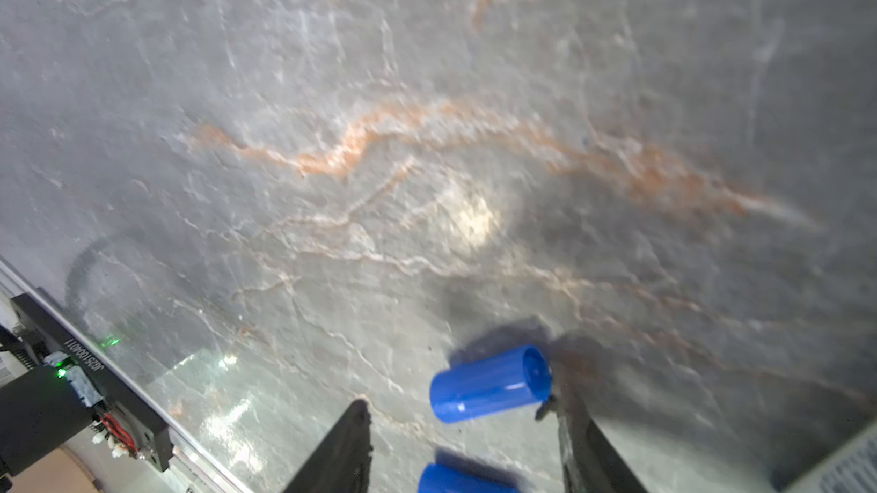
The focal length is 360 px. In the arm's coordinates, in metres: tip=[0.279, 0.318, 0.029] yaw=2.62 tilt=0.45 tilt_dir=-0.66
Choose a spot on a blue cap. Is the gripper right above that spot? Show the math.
Blue cap: at (491, 385)
Spot straight below the gripper: (470, 400)
Offset right in the image ≈ 0.006 m
Offset up in the image ≈ 0.007 m
Image right, in the arm's axes = (cos(yaw), sin(yaw)) = (cos(2.62), sin(2.62)) = (-0.867, 0.498)
Image up, in the arm's axes = (-sin(yaw), cos(yaw)) = (-0.498, -0.867)
Move = offset right × image right + offset up × image up = 0.006 × (-0.867, 0.498) + 0.007 × (-0.498, -0.867) = (-0.009, -0.003) m
Goal = tip + move = (0.279, 0.318) + (-0.009, -0.003) = (0.270, 0.315) m
Distance to move = √((-0.009)² + (-0.003)²) = 0.009 m
Lined up (within 0.02 m)? 0.009 < 0.02, so yes
